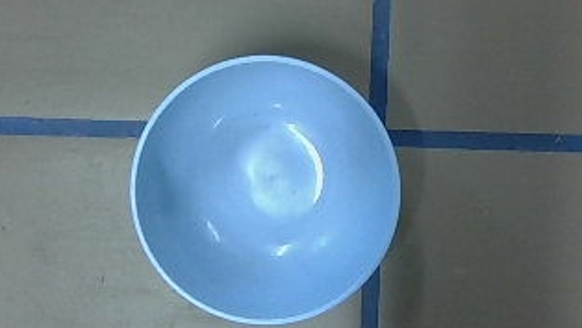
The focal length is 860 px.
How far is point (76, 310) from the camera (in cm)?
49.7
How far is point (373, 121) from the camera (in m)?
0.44
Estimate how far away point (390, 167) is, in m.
0.44
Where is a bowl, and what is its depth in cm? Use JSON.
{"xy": [264, 171], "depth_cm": 48.9}
